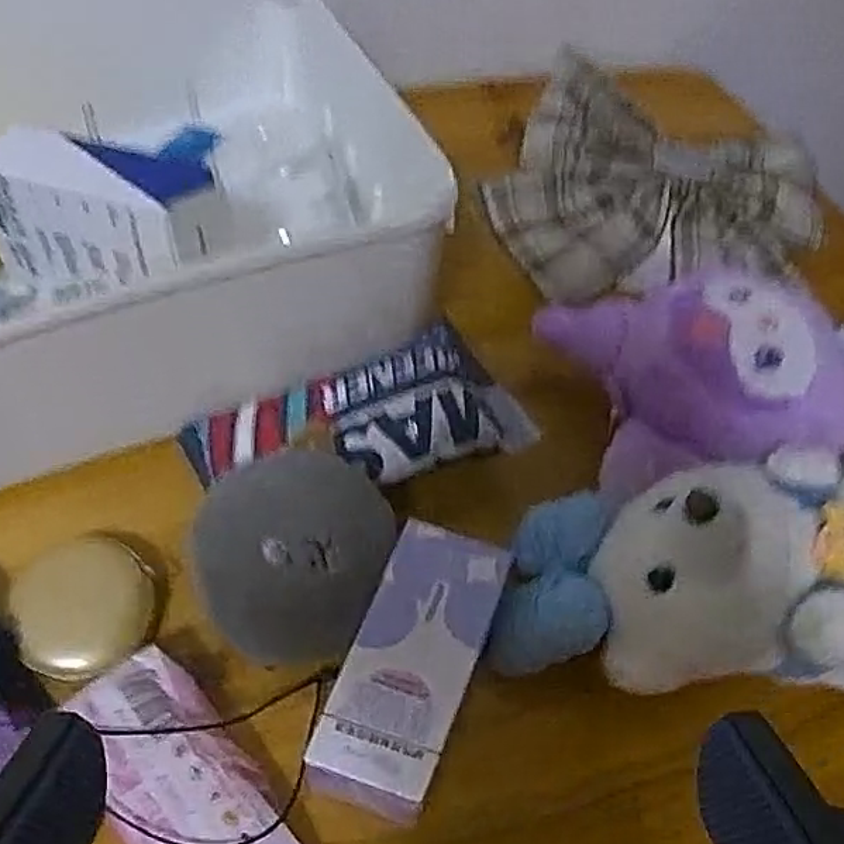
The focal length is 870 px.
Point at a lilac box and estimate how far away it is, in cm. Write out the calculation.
Pixel: (413, 677)
Opposite edges: (351, 648), (467, 692)
Size in pixels = sqrt((467 - 351)^2 + (692 - 648)^2) = 124 px
Real size ≈ 3.5 cm
Distance from the camera = focal length * real size / size in pixels = 870 * 3.5 / 124 = 24.6 cm
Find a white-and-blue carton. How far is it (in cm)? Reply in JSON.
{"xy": [73, 210], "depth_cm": 31.0}
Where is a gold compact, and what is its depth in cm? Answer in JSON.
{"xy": [85, 607], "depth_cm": 26.8}
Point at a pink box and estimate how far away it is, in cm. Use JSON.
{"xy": [192, 795], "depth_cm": 23.0}
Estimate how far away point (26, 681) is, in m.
0.259
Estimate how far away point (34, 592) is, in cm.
27.1
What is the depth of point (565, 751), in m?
0.263
